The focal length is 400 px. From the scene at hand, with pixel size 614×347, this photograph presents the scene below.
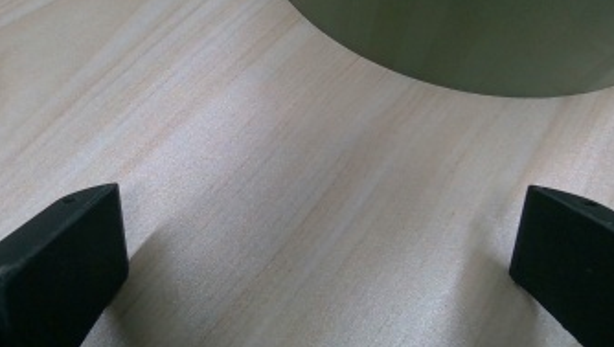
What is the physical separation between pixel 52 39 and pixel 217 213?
8.5 cm

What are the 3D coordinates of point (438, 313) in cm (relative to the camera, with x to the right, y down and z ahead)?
(3.1, 3.3, 9.7)

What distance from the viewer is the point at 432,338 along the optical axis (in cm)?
9.4

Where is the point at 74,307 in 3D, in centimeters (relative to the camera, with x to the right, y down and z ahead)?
(-3.9, 2.3, 6.5)

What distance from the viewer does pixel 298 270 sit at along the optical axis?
99 mm

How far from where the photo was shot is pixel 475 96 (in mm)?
126

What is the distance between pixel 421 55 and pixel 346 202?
5.0cm

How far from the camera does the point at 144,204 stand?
10.3 centimetres

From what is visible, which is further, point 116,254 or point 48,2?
point 48,2

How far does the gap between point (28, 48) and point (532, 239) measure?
153 mm

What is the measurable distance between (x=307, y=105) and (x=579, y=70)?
7.8cm

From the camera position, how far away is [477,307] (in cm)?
9.8

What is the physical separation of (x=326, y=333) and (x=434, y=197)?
4.6 cm

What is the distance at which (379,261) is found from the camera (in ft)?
0.331

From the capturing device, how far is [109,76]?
121mm

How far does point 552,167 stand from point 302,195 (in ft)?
0.234

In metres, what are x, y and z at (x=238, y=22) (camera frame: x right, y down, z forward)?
(-0.024, -0.051, 0.133)

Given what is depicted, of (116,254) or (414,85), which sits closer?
(116,254)

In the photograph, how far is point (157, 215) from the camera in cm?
10.2

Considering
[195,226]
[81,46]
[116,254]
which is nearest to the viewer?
[116,254]

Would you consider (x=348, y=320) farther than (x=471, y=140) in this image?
No

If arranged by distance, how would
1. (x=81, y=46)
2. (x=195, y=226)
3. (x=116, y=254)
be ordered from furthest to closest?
(x=81, y=46) > (x=195, y=226) > (x=116, y=254)

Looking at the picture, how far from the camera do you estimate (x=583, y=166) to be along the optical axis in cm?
11.7
